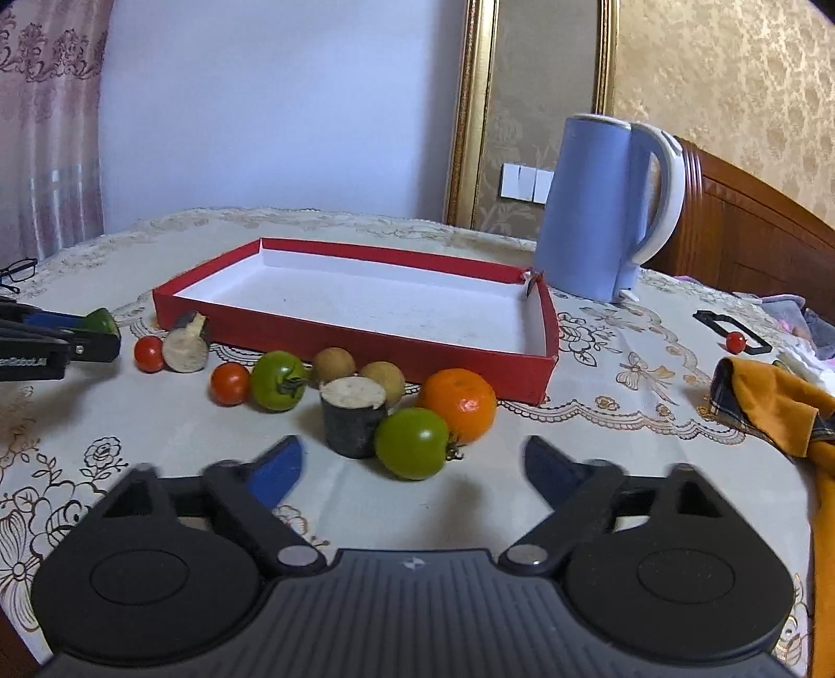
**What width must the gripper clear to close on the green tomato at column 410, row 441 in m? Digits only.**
0.03

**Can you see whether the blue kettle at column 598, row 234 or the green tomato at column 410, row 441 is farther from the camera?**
blue kettle

